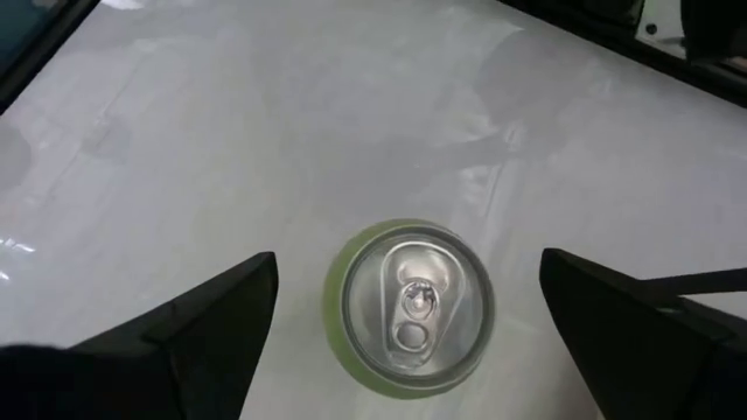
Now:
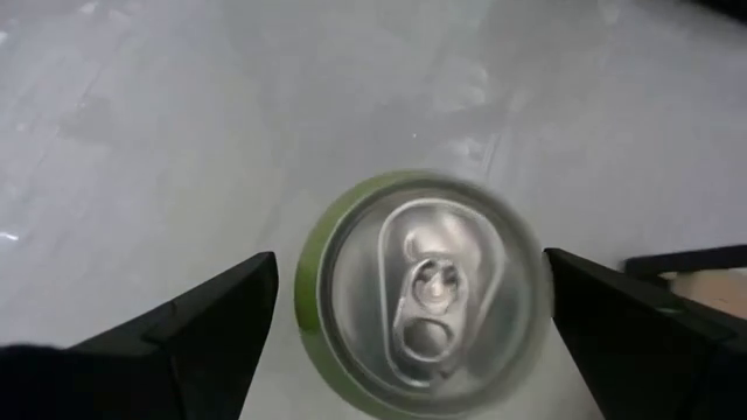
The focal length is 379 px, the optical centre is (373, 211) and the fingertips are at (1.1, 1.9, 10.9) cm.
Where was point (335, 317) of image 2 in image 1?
[351, 321]
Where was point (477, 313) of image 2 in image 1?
[446, 321]
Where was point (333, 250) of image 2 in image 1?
[350, 274]
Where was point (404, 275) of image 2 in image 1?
[397, 293]
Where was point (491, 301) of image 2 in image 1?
[455, 313]
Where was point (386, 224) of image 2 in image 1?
[386, 258]
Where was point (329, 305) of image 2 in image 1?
[347, 312]
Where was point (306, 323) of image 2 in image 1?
[331, 325]
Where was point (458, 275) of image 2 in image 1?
[433, 294]
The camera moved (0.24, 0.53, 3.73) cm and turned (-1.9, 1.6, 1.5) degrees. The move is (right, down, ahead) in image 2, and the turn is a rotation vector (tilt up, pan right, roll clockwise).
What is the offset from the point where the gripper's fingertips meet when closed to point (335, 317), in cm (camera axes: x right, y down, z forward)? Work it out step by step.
Match in image 1: (351, 321)
Lens distortion: small
Without the rotation = (351, 321) rotated by (1.9, -1.6, -1.5) degrees = (343, 308)
Parallax in y = 308 - 317 = -9 px, too small to triangulate
Estimated depth ≈ 9.0 cm
Right of the camera = (x - centre x) * depth / focal length = (335 - 373) * 9.0 / 379 = -0.9 cm
Down from the camera = (y - centre y) * depth / focal length = (317 - 211) * 9.0 / 379 = 2.5 cm
Offset = (right, down, depth) - fingertips = (-0.9, 2.5, 9.0) - (1.1, 1.9, 10.9) = (-2.0, 0.6, -1.9) cm
Between the fingers? yes
